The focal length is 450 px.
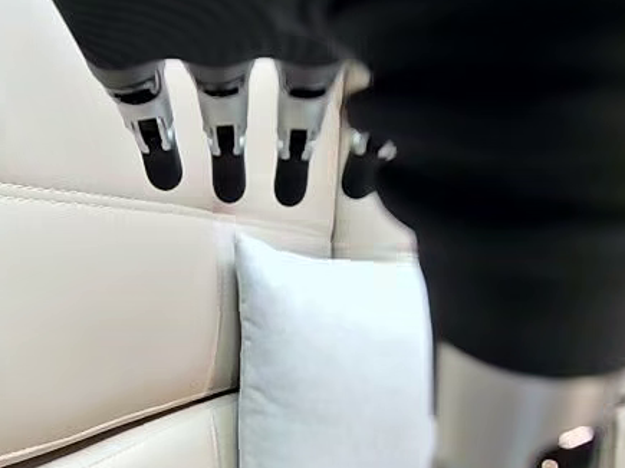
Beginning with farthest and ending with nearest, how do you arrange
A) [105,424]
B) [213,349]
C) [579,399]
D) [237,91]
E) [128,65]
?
[213,349] > [105,424] > [237,91] > [128,65] > [579,399]

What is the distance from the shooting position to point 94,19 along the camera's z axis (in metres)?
0.083

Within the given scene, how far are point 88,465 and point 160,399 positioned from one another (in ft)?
0.245

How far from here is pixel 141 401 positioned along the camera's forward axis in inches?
14.77

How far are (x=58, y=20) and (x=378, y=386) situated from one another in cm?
42.6

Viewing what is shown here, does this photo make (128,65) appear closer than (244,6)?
No

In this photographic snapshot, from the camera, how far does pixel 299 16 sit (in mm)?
66

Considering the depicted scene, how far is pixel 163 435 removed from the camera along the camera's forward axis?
0.407 metres

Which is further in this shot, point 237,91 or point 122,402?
point 122,402

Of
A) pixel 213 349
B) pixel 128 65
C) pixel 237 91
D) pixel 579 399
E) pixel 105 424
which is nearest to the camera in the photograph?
pixel 579 399

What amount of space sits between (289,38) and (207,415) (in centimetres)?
44.1

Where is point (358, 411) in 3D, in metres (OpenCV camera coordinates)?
(0.049, 0.191, 0.471)

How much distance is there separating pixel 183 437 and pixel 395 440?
224 mm

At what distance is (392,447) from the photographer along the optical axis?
47.3 centimetres

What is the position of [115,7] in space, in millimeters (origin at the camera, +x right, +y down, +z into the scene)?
(-34, -39, 79)

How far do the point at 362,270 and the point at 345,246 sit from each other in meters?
0.126

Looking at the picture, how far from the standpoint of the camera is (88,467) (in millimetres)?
349

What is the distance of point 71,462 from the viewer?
0.339m

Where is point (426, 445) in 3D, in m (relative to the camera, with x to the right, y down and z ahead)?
(0.124, 0.233, 0.483)

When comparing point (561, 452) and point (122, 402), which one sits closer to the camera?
point (561, 452)

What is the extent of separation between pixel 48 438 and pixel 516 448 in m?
0.352

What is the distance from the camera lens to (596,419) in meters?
0.064

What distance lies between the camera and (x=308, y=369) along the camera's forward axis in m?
0.468
